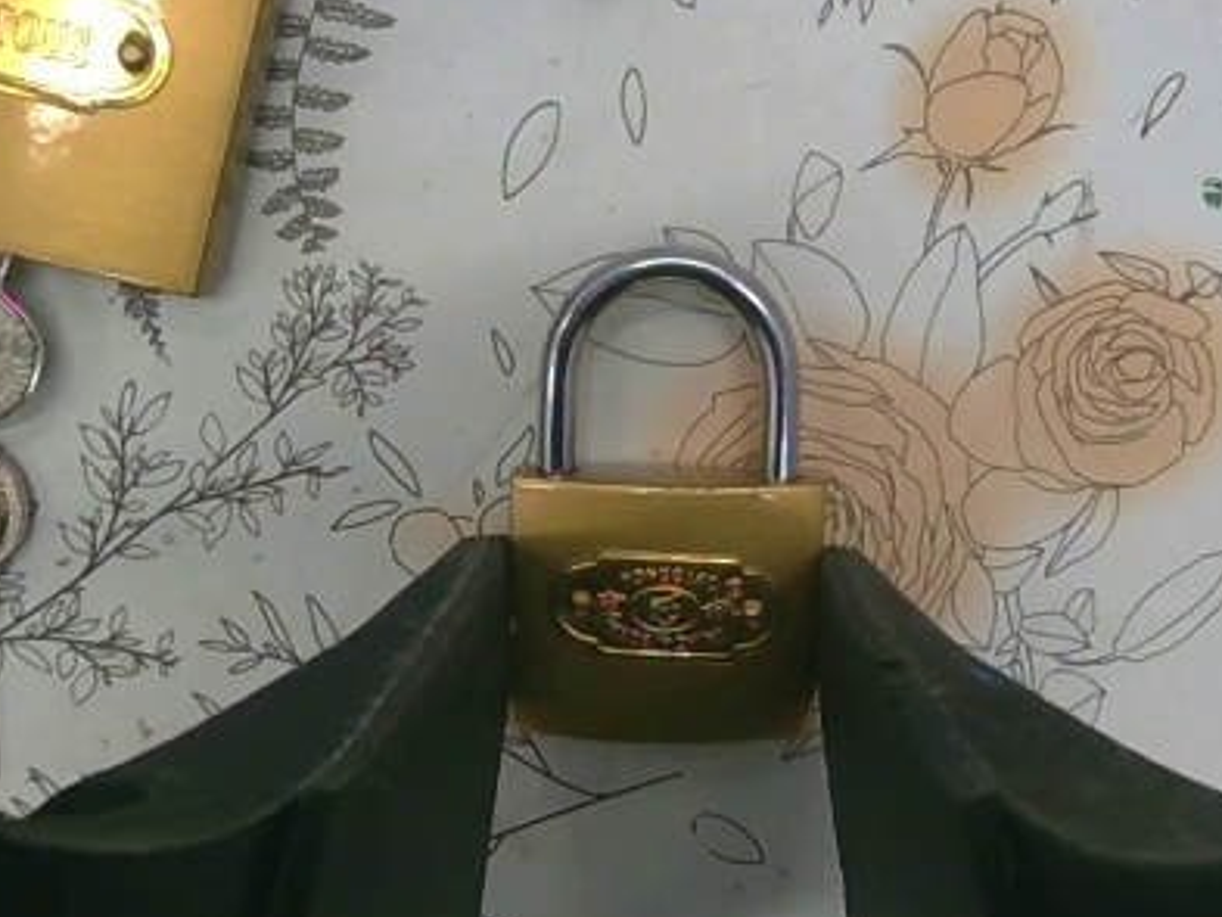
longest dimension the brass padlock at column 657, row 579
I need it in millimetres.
I'd put the brass padlock at column 657, row 579 at 58 millimetres.
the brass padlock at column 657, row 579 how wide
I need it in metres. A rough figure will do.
0.04 metres or so.
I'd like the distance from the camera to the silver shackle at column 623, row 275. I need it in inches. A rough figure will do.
6 inches, roughly.
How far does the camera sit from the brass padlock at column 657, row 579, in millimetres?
The camera is 140 millimetres from the brass padlock at column 657, row 579.
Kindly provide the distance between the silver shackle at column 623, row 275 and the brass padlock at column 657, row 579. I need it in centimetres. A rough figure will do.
The distance is about 4 centimetres.
